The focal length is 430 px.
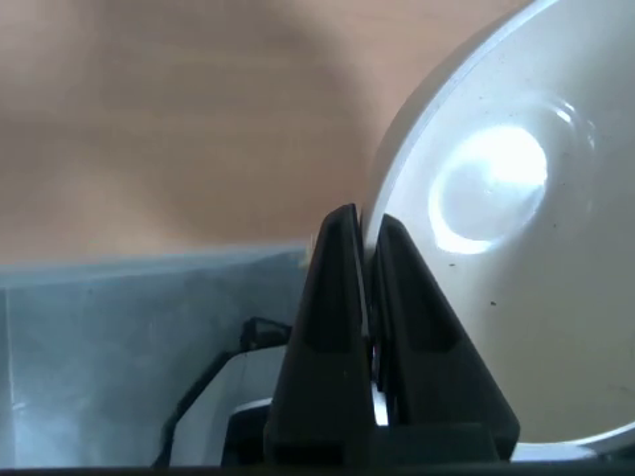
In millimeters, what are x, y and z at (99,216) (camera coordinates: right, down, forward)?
(-92, -9, 184)

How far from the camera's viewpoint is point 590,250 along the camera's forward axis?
0.169 meters

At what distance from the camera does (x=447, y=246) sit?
0.168 metres

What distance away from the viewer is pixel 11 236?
171 millimetres

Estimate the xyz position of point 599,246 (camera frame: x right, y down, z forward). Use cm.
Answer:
(11.4, 0.3, 16.9)

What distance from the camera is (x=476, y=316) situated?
16.7 centimetres

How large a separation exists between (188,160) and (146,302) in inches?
30.44

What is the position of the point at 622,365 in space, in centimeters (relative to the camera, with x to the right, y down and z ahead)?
(11.4, 4.8, 15.5)

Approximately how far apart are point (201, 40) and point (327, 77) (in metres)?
0.068

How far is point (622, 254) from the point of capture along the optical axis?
0.166 metres

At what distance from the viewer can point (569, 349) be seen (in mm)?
162

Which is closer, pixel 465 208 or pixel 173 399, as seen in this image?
pixel 465 208

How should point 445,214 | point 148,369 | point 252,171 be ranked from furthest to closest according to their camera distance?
point 148,369, point 252,171, point 445,214

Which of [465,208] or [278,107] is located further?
[278,107]

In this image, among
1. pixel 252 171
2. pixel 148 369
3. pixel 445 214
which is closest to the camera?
pixel 445 214

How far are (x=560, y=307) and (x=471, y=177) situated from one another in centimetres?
6.4

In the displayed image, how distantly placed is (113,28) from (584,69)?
0.645ft

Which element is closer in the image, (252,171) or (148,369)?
(252,171)

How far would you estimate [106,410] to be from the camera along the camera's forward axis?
854 millimetres

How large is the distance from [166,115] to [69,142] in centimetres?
4.2

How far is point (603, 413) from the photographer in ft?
0.487

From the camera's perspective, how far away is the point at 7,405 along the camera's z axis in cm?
77.0
